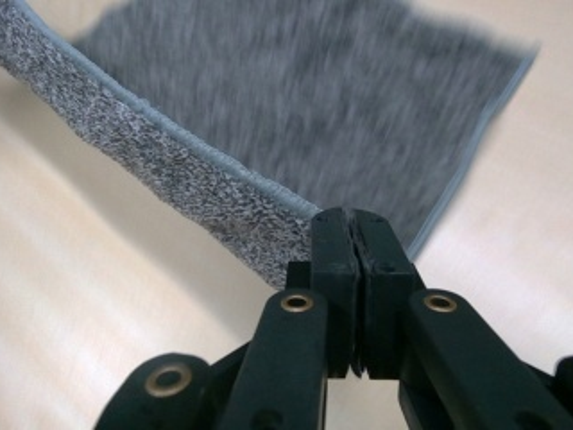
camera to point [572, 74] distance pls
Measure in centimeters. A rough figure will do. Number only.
22
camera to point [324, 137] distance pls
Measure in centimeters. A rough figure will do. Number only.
22
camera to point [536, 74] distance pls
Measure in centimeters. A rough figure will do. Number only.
23
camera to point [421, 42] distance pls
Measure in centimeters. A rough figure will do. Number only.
25
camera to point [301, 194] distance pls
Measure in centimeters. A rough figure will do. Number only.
21
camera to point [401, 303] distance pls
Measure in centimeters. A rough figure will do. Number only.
7
